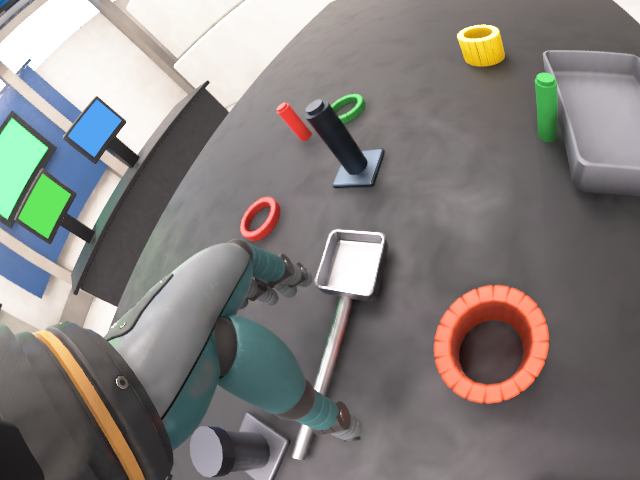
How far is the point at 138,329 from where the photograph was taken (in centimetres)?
7.1

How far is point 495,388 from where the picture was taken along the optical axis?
0.108 metres

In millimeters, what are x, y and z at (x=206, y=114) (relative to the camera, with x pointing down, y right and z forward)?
(-1185, -1072, 2369)

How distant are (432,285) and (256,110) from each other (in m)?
0.577

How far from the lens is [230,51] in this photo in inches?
115.55

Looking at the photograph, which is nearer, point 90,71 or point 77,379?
point 77,379

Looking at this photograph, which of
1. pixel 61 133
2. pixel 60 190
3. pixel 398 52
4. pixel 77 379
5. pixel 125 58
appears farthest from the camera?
pixel 125 58

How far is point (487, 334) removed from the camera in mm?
160

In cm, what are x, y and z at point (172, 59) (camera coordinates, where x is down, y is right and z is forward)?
(-347.1, -283.6, 420.5)

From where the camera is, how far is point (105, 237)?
1.775 metres

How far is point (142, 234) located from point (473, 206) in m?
2.407

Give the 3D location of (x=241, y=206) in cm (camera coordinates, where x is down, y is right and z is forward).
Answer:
(-5.0, -11.6, 41.0)

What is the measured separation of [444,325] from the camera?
0.462 feet

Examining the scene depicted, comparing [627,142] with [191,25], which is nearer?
[627,142]

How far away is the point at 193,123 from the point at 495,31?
8.480ft

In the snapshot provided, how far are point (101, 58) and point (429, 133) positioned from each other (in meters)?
5.964

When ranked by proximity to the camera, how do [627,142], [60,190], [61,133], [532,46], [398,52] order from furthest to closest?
[61,133] → [60,190] → [398,52] → [532,46] → [627,142]

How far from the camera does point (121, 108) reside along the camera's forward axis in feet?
12.690

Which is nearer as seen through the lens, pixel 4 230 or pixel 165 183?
pixel 165 183

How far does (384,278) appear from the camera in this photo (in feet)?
0.744

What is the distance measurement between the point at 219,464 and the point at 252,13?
346.8 cm

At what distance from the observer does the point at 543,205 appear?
0.174 m

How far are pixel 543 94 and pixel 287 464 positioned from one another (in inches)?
14.33
